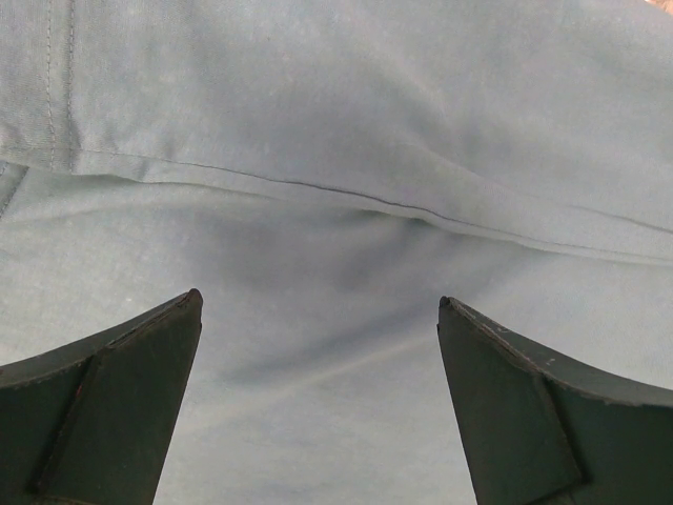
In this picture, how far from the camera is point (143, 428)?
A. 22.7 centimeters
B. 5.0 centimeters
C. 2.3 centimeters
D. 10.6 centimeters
D
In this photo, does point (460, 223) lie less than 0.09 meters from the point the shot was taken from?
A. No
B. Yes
A
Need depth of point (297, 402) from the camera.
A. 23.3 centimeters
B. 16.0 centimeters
A
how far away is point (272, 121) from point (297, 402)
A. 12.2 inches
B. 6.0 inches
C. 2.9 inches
B
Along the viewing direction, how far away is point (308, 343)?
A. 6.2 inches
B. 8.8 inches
B
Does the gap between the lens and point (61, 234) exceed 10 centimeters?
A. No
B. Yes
B
